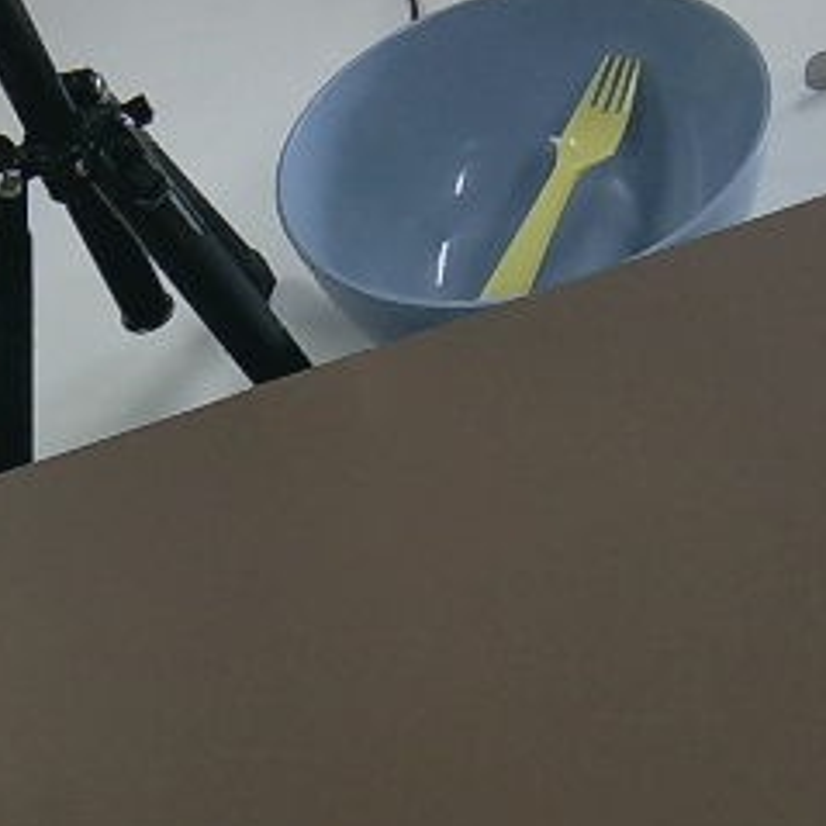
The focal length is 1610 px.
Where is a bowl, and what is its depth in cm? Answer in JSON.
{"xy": [419, 157], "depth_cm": 70.1}
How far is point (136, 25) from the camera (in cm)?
94.6
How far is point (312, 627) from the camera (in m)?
0.52
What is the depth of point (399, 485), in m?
0.54
